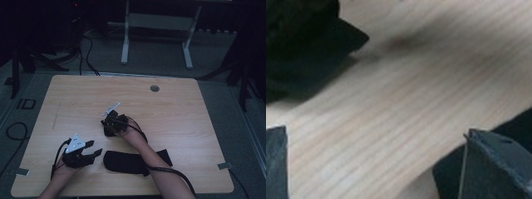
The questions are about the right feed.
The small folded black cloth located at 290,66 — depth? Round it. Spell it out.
eighteen centimetres
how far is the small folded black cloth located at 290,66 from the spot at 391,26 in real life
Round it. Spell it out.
eight centimetres
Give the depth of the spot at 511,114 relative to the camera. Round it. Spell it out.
twenty-one centimetres
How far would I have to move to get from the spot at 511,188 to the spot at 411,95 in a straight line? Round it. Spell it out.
twelve centimetres
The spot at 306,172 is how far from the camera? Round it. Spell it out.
fifteen centimetres
